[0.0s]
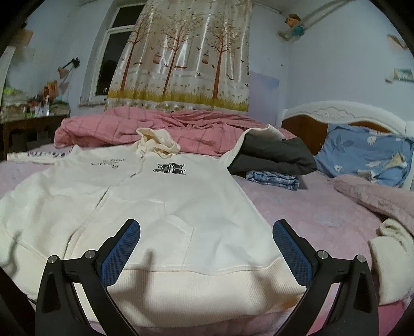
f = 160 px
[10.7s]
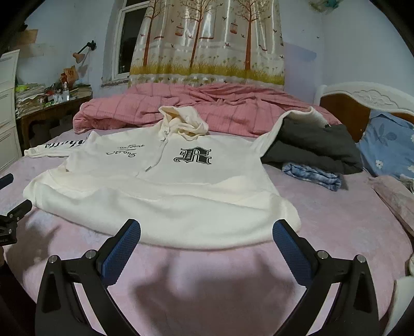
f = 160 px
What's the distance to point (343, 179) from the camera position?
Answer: 40.8 cm
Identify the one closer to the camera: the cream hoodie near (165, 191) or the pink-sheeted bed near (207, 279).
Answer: the pink-sheeted bed
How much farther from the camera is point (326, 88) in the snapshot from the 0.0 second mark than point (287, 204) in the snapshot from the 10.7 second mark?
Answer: 66.6 cm
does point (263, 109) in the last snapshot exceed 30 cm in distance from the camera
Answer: yes
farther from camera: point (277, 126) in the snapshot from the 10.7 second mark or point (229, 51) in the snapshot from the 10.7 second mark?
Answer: point (229, 51) in the snapshot from the 10.7 second mark
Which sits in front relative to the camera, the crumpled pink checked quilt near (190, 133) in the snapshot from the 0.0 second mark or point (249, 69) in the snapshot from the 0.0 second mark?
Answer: the crumpled pink checked quilt near (190, 133) in the snapshot from the 0.0 second mark
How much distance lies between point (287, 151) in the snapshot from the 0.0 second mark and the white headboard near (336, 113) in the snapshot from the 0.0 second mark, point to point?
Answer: 81.7 cm
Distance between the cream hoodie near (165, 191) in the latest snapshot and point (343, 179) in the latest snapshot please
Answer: 57.0 cm
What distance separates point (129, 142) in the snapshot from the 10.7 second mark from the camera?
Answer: 54.4 cm
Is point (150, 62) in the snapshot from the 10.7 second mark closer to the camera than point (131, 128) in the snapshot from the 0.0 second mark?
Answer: no
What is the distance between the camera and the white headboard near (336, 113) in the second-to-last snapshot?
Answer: 79.7 cm
